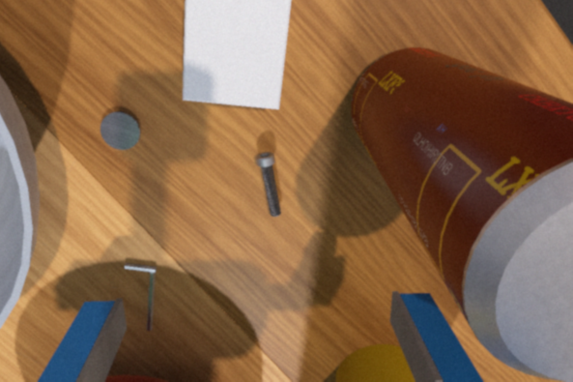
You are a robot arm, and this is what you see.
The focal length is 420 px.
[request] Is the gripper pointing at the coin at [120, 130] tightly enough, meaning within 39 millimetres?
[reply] no
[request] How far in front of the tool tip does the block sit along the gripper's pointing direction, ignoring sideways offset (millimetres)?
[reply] 51 millimetres more.
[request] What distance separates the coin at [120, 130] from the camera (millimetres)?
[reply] I'd say 207 millimetres.
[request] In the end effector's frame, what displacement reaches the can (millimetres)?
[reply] 43 millimetres right, 58 millimetres up and 40 millimetres back in the gripper frame.
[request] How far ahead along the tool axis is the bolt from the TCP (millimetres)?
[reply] Close to 80 millimetres.
